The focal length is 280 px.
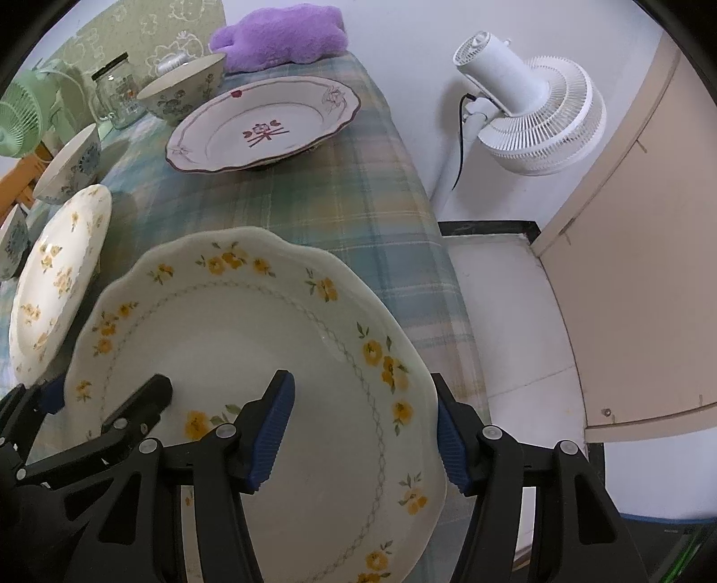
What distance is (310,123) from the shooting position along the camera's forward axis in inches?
8.30

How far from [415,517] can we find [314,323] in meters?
0.092

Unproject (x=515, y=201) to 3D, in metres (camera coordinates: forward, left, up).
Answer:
(0.856, -0.597, 0.395)

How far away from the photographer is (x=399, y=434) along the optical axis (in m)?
0.097

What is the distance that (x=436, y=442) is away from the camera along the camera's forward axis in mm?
87

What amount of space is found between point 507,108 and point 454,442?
0.511 metres

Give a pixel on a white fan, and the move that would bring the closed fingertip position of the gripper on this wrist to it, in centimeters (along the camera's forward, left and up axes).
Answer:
[529, 121], offset (18.1, -28.3, 34.1)

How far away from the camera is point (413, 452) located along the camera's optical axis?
0.090 meters

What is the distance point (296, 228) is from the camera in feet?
0.559

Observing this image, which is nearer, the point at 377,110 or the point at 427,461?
the point at 427,461

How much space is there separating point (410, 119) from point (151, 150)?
548 millimetres

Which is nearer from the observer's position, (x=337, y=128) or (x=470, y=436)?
(x=470, y=436)

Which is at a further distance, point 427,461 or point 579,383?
point 579,383

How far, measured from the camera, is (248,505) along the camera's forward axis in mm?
101

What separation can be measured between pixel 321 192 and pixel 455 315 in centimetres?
12.3

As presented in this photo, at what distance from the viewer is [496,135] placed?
374mm

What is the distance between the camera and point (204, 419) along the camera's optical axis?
119 mm

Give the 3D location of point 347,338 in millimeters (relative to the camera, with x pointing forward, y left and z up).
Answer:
(116, 4, -13)
